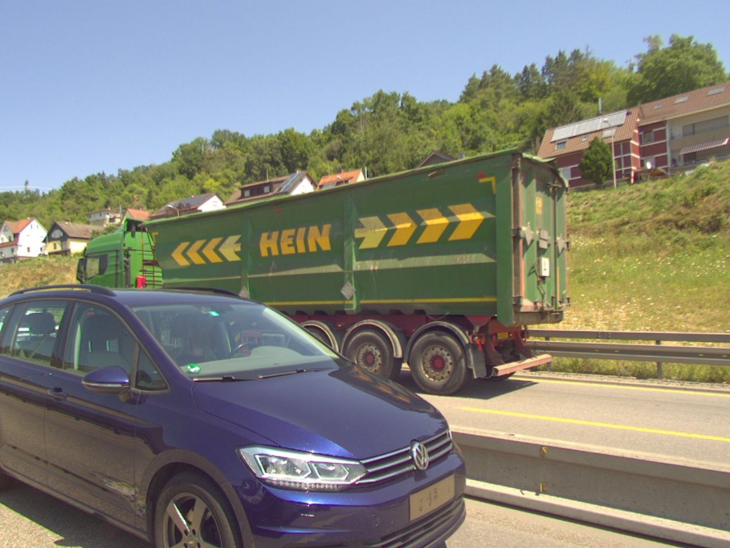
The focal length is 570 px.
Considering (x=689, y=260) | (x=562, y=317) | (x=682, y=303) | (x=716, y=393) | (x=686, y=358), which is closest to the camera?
(x=562, y=317)

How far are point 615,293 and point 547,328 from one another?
1.77 metres

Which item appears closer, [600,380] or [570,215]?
[570,215]

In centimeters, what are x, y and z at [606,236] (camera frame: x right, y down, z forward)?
(382, -57, 971)

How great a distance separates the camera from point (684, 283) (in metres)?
25.4

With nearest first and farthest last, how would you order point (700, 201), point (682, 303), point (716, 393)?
point (716, 393) < point (682, 303) < point (700, 201)

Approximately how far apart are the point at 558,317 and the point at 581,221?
1750mm

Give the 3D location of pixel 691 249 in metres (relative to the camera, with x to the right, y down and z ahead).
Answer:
(16.24, -1.13, 30.83)

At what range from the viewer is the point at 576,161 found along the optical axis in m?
8.60

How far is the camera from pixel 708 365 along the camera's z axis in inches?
444

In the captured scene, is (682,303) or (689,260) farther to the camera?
(689,260)

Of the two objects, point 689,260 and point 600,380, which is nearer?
point 600,380

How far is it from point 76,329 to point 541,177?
6663mm

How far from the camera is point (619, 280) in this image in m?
10.5

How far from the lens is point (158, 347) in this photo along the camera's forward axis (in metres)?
4.90

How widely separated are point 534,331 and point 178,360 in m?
5.82

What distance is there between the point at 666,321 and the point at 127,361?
18320mm

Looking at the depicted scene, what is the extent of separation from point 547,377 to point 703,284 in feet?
55.9

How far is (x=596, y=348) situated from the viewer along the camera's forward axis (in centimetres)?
1158

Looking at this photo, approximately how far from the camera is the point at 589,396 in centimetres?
937

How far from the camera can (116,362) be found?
5.48 metres

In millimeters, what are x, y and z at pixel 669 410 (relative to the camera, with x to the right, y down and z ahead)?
(4010, 1784, 8042)

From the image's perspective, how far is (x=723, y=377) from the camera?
1099cm
